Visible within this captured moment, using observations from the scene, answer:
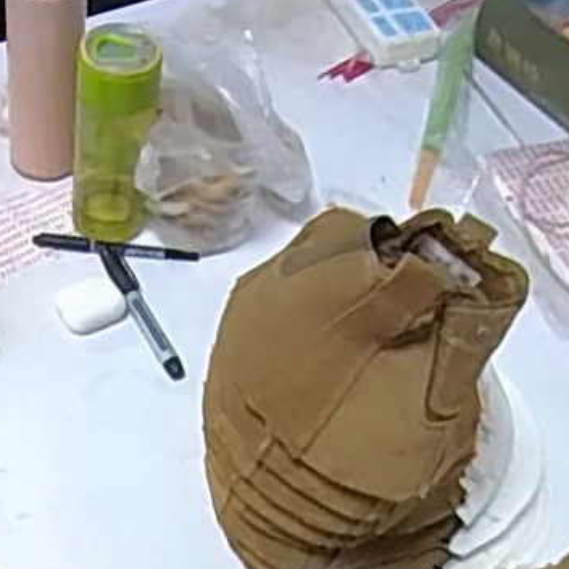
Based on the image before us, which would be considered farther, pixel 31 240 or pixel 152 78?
pixel 31 240

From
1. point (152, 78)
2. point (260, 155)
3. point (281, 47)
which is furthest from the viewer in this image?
point (281, 47)

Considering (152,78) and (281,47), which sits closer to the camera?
(152,78)

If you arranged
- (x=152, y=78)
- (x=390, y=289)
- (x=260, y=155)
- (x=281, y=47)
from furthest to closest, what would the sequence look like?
(x=281, y=47) > (x=260, y=155) > (x=152, y=78) > (x=390, y=289)

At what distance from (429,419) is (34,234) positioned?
0.46 metres

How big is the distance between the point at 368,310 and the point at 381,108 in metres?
0.64

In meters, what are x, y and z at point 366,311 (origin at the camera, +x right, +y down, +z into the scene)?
(0.040, 0.014, 0.527)

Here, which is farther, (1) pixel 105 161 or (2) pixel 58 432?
(1) pixel 105 161

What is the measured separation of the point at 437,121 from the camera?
3.630 ft

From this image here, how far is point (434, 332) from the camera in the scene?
1.759 feet

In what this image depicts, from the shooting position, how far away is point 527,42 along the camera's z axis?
1.12m

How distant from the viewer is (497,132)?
1110 mm

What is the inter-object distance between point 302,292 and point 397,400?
7.6 centimetres

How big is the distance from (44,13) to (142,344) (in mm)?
280

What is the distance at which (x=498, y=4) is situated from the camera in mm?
1145

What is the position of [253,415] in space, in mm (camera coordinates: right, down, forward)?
(-18, 75, 598)

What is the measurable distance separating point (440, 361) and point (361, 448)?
6.6 cm

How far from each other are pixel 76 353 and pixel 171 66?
28.4cm

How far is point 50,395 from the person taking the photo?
0.80 meters

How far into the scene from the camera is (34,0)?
0.81 meters

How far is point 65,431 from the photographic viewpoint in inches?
31.04

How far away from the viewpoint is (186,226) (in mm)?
932

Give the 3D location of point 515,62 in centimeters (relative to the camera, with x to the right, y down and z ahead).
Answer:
(23.4, -22.9, 111.5)
